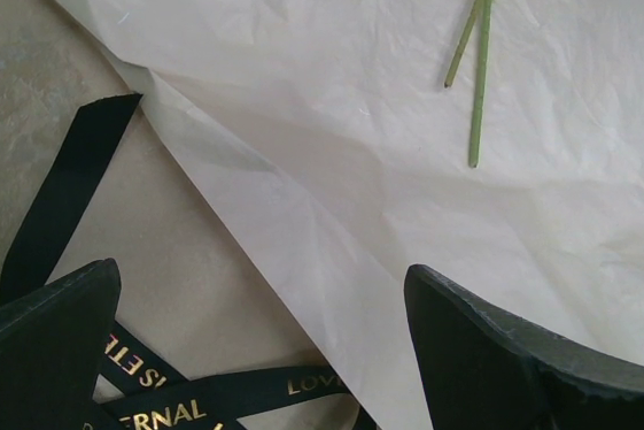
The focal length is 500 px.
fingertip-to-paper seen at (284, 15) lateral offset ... 6 mm to the right
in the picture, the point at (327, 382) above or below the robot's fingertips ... below
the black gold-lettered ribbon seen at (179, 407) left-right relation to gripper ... left
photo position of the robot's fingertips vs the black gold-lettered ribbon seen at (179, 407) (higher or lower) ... higher
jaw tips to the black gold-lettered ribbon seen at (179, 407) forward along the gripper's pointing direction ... 7 mm
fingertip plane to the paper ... 201 mm
